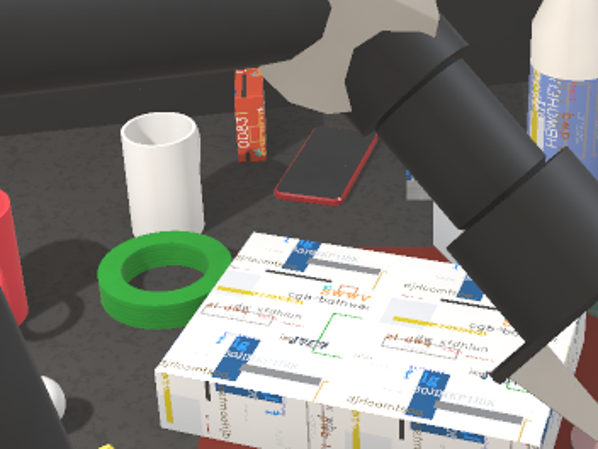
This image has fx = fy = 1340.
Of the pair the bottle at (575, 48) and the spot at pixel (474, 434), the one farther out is the bottle at (575, 48).
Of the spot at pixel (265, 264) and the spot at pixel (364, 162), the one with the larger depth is the spot at pixel (364, 162).
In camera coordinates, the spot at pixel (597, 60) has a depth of 114 cm.
